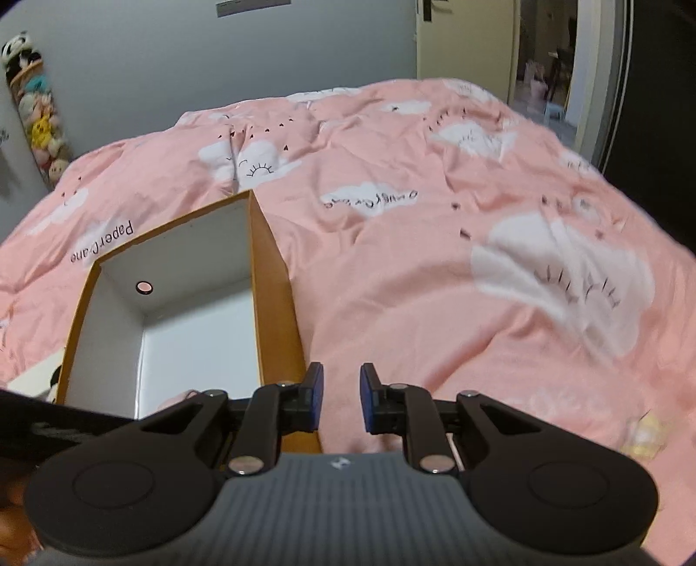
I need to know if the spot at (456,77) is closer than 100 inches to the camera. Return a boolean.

true

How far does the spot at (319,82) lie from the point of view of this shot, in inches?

59.5 inches

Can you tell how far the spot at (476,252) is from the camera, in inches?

9.7 inches

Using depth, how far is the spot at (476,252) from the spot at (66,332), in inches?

21.2 inches

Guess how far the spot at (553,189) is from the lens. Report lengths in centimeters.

41.4 centimeters

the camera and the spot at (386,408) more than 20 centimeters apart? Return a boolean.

false

